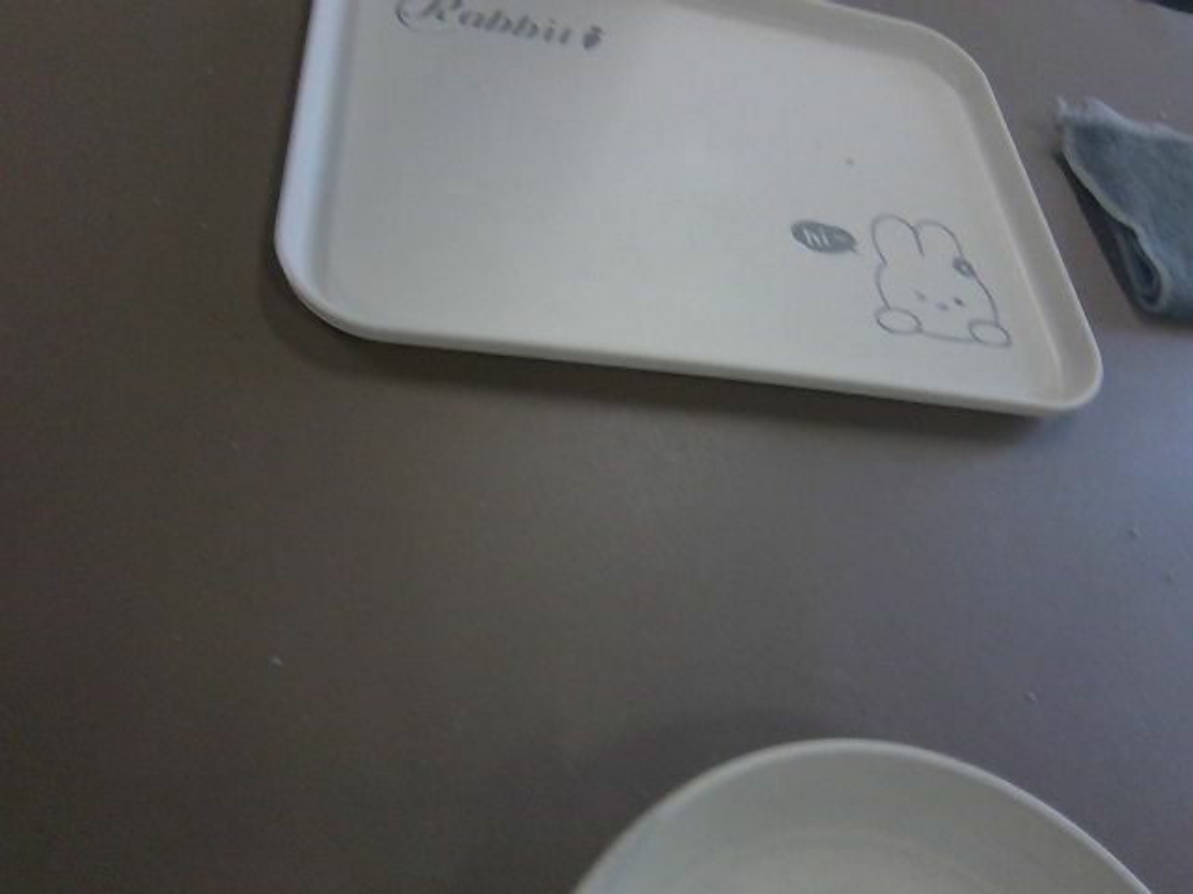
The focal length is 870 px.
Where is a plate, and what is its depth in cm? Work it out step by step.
Position in the image: (759, 190)
Opposite edges: (291, 136), (1045, 222)
Size in the image = √((1045 - 291)² + (222 - 136)²) = 759 px
Real size ≈ 31.8 cm
Depth = focal length × real size / size in the image = 870 × 31.8 / 759 = 36.5 cm
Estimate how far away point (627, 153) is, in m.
0.353
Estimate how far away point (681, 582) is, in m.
0.264
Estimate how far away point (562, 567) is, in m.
0.256
